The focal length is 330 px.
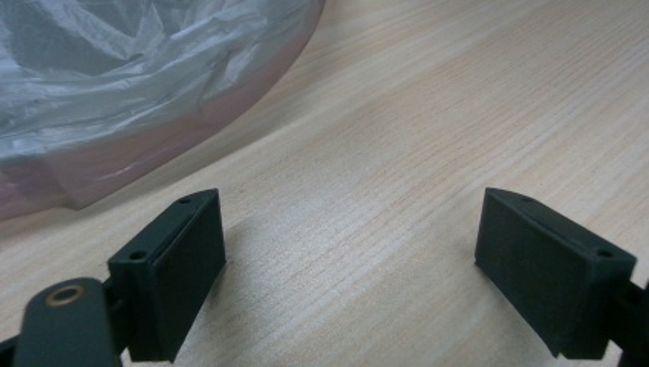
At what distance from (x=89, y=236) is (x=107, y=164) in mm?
24

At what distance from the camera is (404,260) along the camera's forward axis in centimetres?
10.4

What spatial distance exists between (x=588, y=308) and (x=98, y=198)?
5.37 inches

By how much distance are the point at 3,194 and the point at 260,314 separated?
0.084 metres

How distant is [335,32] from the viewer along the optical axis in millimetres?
157

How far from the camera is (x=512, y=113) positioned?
0.134m

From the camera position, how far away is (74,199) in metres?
0.107

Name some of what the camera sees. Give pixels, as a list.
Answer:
- bag (129,75)

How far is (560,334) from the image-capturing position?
0.065 m

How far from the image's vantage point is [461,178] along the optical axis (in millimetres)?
119

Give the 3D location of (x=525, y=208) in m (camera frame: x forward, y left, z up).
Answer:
(0.076, -0.046, -0.006)

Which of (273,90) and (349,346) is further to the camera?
(273,90)

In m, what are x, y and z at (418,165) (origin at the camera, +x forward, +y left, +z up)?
(0.121, -0.034, 0.007)

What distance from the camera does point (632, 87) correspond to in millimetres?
142

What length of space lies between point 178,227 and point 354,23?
0.439ft

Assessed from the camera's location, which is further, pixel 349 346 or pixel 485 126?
pixel 485 126

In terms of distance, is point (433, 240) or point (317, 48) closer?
point (433, 240)

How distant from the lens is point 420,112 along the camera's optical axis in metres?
0.134
